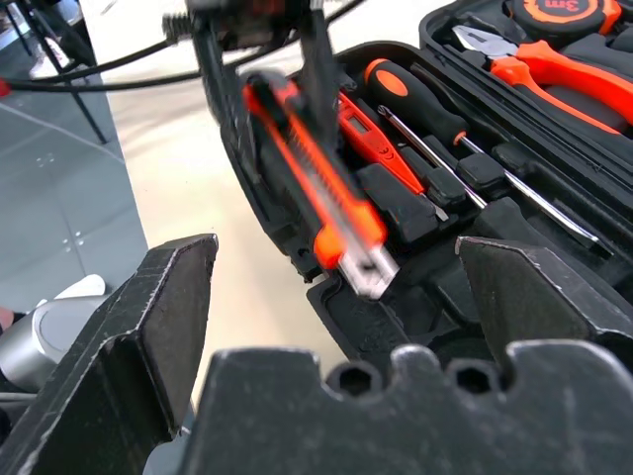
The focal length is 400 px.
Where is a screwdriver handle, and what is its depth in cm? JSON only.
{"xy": [394, 88], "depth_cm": 24.2}
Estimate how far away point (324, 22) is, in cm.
18.8
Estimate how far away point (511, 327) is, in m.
0.08
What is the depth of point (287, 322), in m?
0.19
